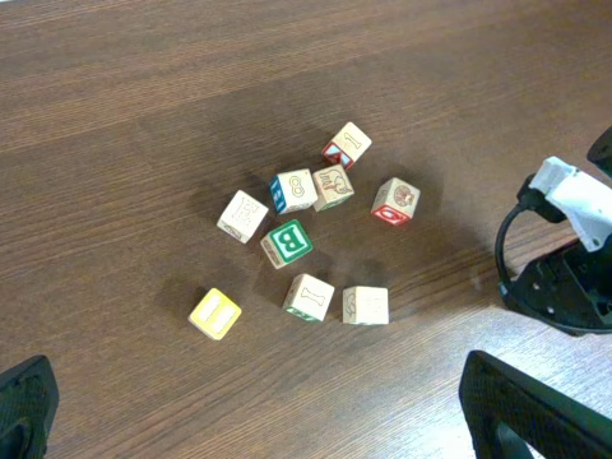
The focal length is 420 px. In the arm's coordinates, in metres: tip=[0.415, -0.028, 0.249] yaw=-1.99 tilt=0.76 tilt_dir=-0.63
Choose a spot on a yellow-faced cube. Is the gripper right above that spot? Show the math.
Yellow-faced cube: at (216, 313)
Where the gripper would land: (196, 358)
Error right in the image ≈ 0.011 m
Error up in the image ≈ 0.034 m
Image right, in the arm's axes = (cos(yaw), sin(yaw)) = (cos(-1.99), sin(-1.99)) = (-0.407, -0.913)
Image up, in the arm's axes = (-sin(yaw), cos(yaw)) = (0.913, -0.407)
Move = error right × image right + error up × image up = 0.011 × (-0.407, -0.913) + 0.034 × (0.913, -0.407) = (0.027, -0.024) m
Target = tip + move = (0.415, -0.028) + (0.027, -0.024) = (0.442, -0.052) m
Length of the move = √(0.027² + (-0.024)²) = 0.036 m
Lined up (within 0.02 m)? 0.036 ≥ 0.02, so no
